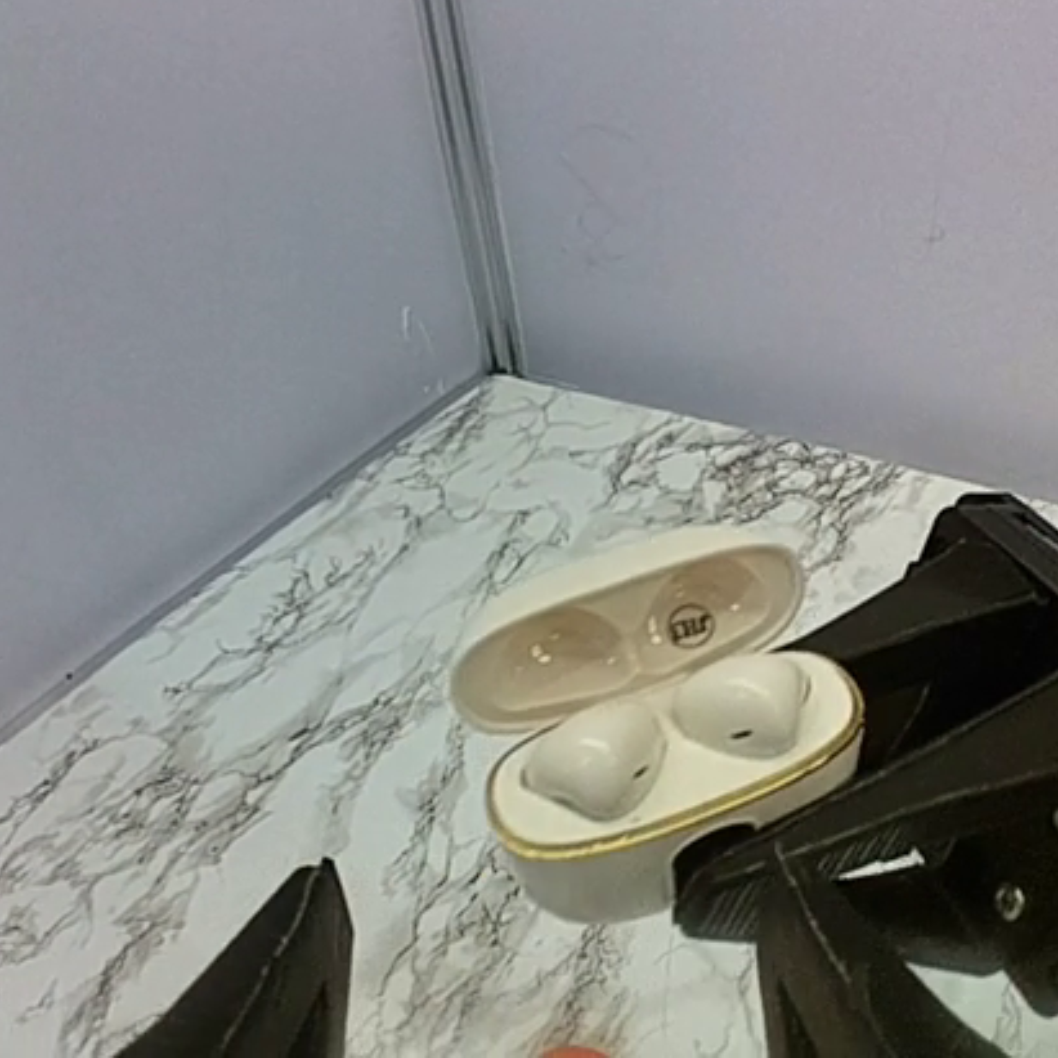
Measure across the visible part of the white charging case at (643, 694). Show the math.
Actual size: about 4.1 cm
Edge pixels: (581, 563), (711, 835)
Size in pixels = sqrt((711 - 581)^2 + (835 - 563)^2) = 301 px
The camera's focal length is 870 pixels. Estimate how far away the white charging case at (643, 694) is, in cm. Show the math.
Distance = focal length * actual size / size in pixels = 870 * 4.1 / 301 = 11.9 cm
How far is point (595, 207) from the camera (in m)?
0.78
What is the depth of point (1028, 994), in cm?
12.6
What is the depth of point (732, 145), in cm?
66.8
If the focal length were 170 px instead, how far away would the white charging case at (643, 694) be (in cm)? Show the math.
Distance = focal length * actual size / size in pixels = 170 * 4.1 / 301 = 2.3 cm
